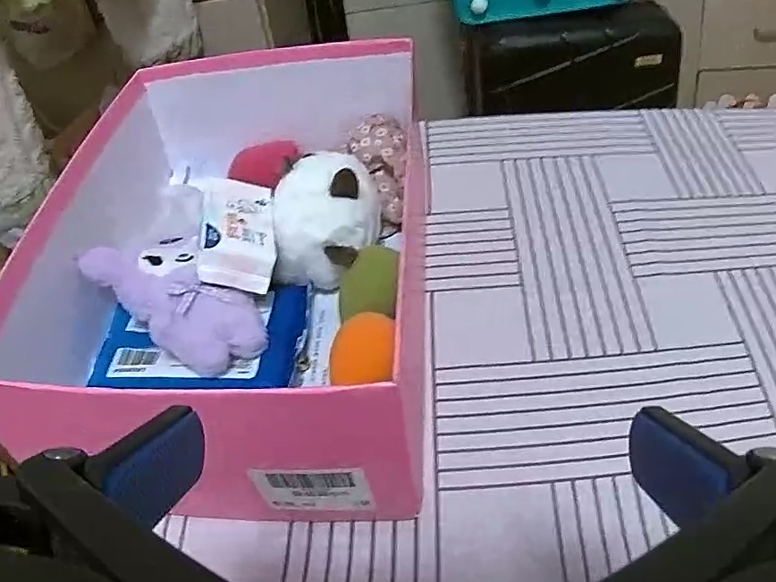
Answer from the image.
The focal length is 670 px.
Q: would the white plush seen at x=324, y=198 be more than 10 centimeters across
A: No
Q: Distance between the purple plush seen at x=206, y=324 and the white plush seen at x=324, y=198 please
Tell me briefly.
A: Estimated: 9.8 centimeters.
